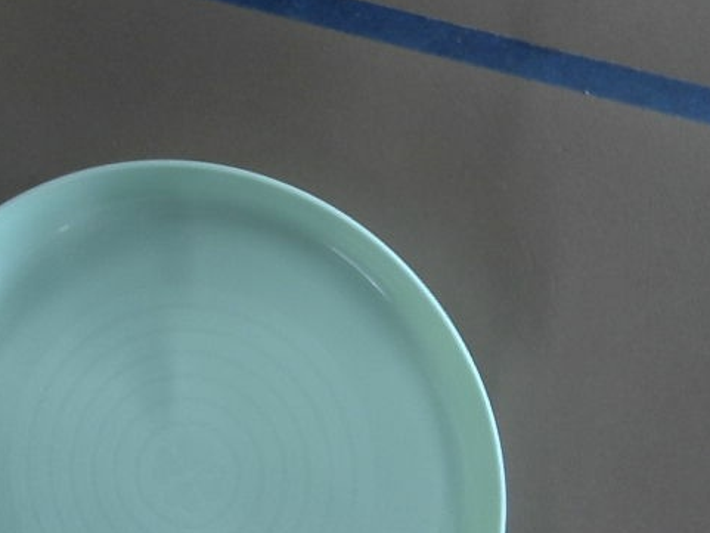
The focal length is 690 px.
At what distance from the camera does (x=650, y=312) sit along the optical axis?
0.199 m

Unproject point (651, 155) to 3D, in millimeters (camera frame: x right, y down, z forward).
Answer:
(84, -31, 195)

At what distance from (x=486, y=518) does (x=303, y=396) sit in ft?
0.206

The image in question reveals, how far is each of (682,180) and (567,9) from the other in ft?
0.192

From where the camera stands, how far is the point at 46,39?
20.4cm

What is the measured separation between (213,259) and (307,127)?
0.155 ft

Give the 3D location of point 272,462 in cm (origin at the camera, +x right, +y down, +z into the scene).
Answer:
(-2.4, 5.8, 20.3)

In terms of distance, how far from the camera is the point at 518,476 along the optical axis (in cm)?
20.4

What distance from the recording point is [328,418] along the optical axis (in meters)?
0.201

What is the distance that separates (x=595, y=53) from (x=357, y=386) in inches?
4.58

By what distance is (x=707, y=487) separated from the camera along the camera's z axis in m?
0.201

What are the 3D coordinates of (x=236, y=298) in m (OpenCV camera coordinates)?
(-0.034, 0.009, 0.200)

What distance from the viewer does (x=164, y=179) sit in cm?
19.0

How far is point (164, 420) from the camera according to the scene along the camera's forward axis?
0.204 meters

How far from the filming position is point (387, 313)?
0.643 ft

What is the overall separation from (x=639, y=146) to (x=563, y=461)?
3.69 inches

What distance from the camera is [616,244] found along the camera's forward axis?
0.649 feet

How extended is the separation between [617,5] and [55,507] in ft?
0.720
